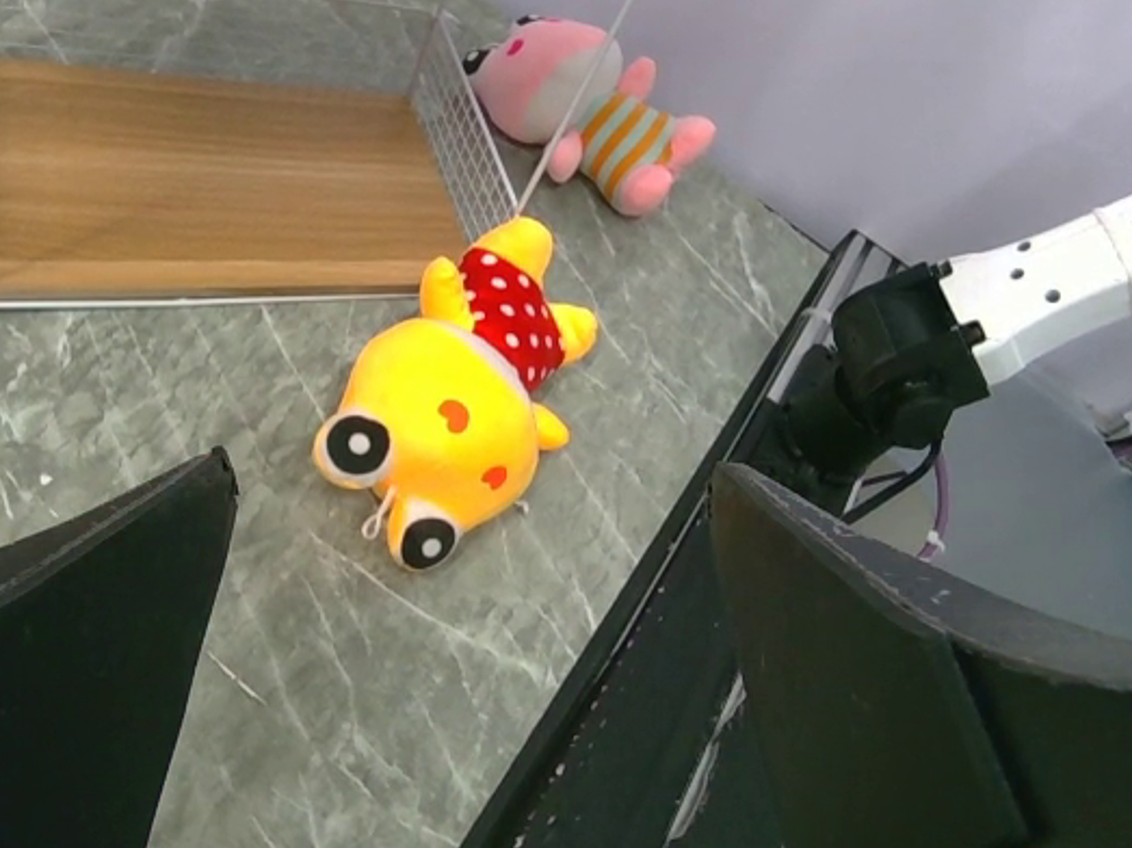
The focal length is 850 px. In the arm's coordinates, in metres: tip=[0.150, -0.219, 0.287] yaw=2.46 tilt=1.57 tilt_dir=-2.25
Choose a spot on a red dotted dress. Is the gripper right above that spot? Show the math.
Red dotted dress: at (511, 319)
Spot straight below the gripper: (256, 810)
Error right in the image ≈ 0.086 m
Error up in the image ≈ 0.248 m
Image right, in the arm's axes = (cos(yaw), sin(yaw)) = (cos(2.46), sin(2.46)) = (-0.777, 0.630)
Image up, in the arm's axes = (-sin(yaw), cos(yaw)) = (-0.630, -0.777)
Move = error right × image right + error up × image up = 0.086 × (-0.777, 0.630) + 0.248 × (-0.630, -0.777) = (-0.223, -0.139) m
Target = tip + move = (0.150, -0.219) + (-0.223, -0.139) = (-0.073, -0.358) m
Length of the move = √((-0.223)² + (-0.139)²) = 0.263 m
Lined up (within 0.02 m)? 0.263 ≥ 0.02, so no
